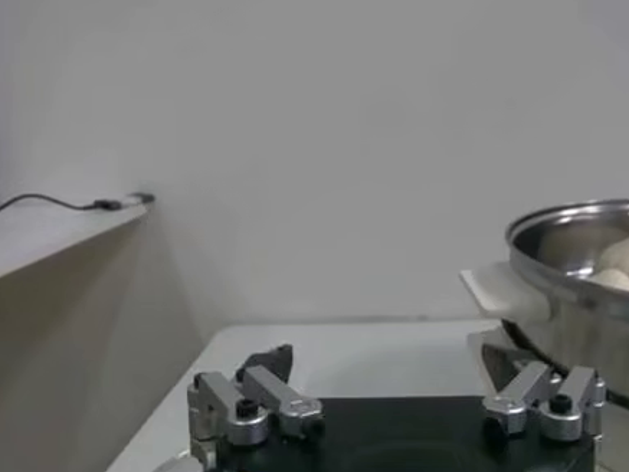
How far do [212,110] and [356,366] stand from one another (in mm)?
416

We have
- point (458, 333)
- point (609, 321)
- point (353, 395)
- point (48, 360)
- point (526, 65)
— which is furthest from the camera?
point (48, 360)

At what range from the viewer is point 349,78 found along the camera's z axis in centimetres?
65.8

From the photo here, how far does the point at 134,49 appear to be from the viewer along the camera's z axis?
705 mm

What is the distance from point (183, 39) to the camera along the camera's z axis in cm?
68.8

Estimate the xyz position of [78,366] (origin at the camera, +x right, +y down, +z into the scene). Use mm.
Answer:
(-406, 226, 859)

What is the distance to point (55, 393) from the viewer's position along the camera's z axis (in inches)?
34.74

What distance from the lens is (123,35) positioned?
0.703 meters

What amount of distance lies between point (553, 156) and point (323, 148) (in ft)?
1.070

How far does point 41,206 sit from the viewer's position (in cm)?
77.8

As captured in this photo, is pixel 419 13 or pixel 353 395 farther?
pixel 419 13

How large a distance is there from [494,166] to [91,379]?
0.760 metres

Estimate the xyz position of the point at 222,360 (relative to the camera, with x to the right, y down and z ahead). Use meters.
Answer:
(-0.126, 0.173, 0.673)

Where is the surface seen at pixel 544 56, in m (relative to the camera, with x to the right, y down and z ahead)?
(0.307, -0.239, 0.601)

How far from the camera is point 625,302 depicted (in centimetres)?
24.5

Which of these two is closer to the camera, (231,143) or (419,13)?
(419,13)

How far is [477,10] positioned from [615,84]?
210 mm

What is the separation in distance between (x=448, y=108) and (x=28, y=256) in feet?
1.756

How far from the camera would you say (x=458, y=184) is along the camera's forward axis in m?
0.666

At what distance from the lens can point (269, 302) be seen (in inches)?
30.19

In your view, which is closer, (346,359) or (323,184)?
(346,359)

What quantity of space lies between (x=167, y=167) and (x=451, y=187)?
1.393 ft

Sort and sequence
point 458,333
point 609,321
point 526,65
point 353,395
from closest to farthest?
point 609,321 → point 353,395 → point 526,65 → point 458,333
